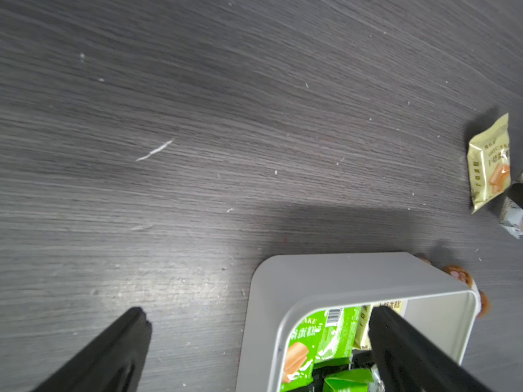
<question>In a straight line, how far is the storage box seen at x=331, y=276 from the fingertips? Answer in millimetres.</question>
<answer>I estimate 93 mm.</answer>
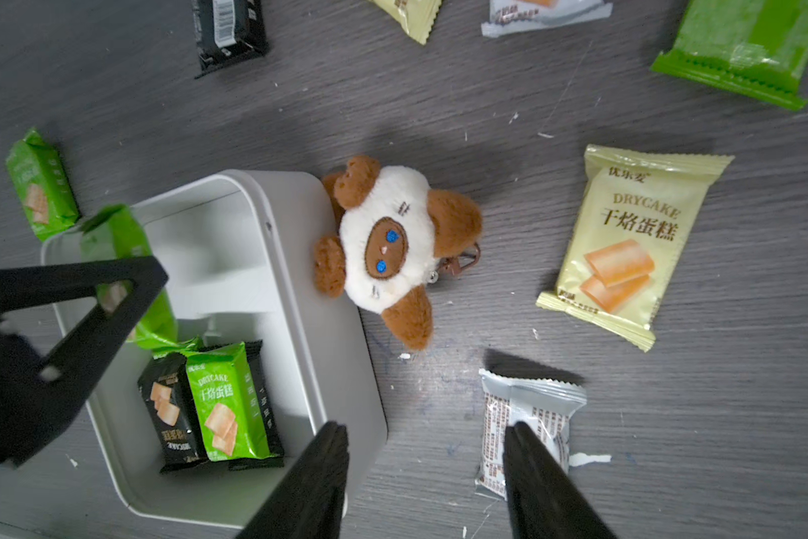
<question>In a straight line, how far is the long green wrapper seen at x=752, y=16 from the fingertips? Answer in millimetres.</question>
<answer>I estimate 182 mm.</answer>
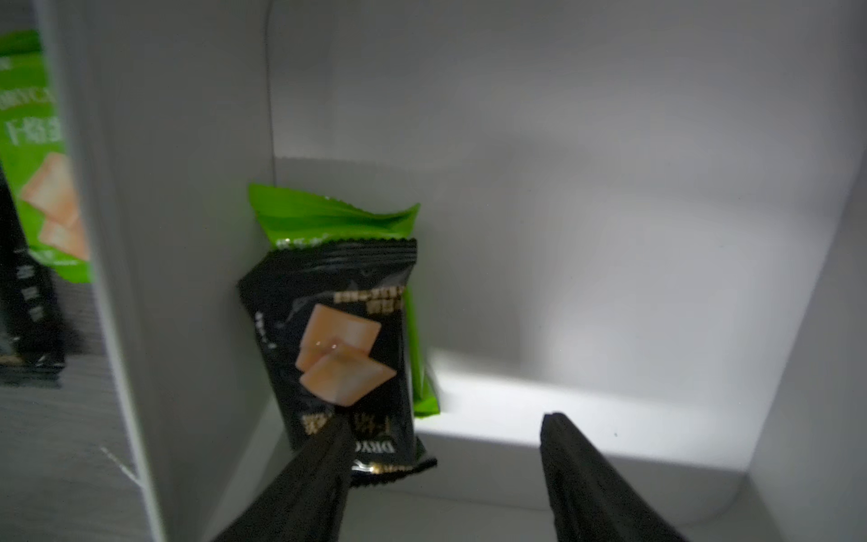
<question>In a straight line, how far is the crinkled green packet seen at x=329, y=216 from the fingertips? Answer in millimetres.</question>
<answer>I estimate 73 mm.</answer>
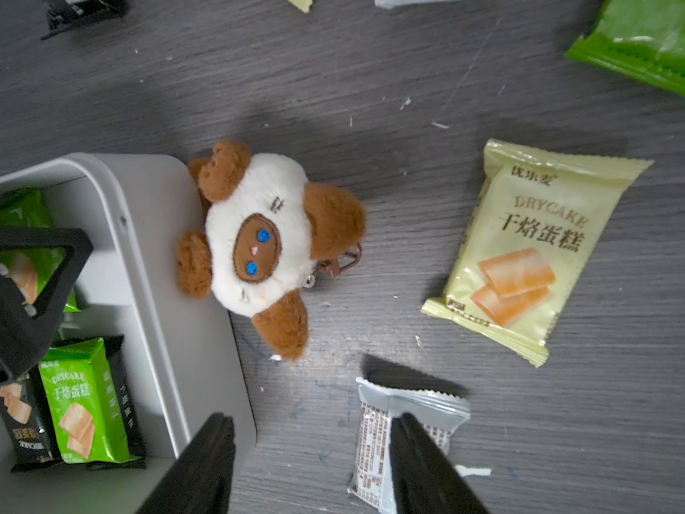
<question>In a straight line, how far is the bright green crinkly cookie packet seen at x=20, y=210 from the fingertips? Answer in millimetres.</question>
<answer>I estimate 222 mm.</answer>
